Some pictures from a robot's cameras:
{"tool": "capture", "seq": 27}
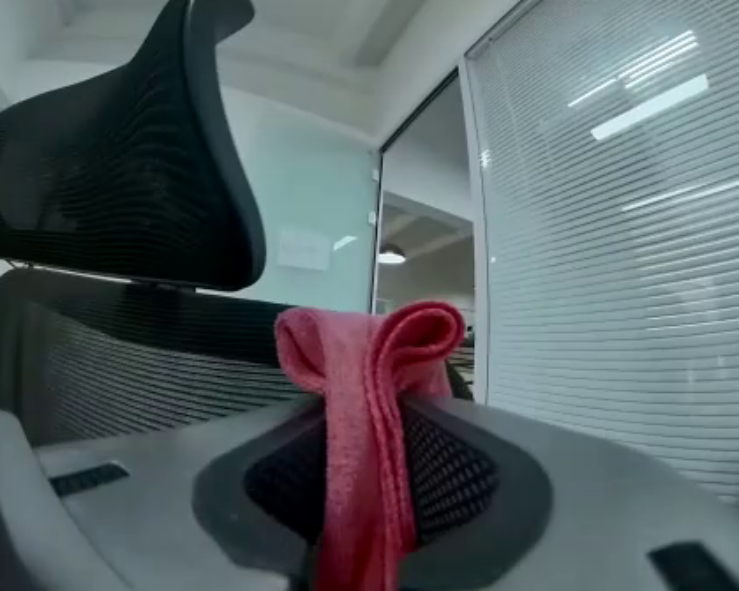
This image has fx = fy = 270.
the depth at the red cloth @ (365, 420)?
3.5in.
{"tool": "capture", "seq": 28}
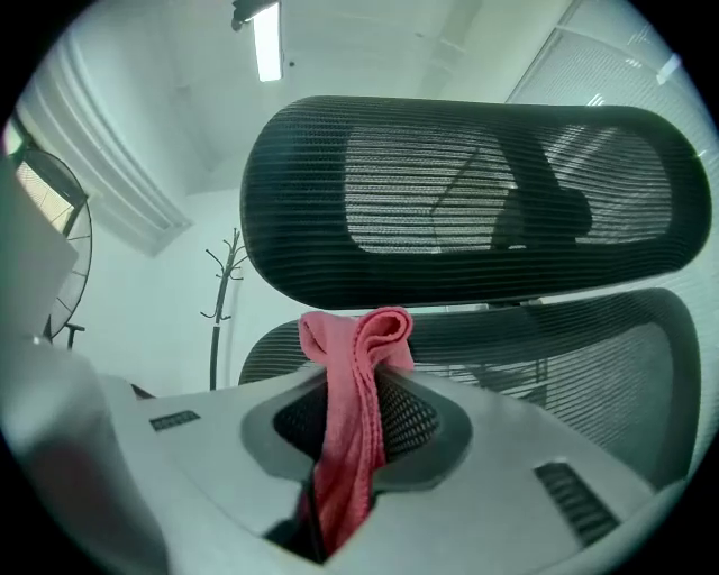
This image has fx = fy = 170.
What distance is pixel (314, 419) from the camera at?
3.0in.
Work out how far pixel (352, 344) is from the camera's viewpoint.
3.5in.
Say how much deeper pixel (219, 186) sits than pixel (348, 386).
60.6in.
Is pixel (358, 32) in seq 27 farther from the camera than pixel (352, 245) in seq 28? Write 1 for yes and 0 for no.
1
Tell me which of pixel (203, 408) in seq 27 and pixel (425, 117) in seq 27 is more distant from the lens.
Pixel (425, 117) in seq 27.
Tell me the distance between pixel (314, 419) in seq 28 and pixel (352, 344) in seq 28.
1.9in.
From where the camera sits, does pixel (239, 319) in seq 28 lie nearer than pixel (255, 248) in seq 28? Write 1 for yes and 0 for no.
0
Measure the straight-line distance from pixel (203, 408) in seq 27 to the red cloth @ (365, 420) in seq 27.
5.4in.
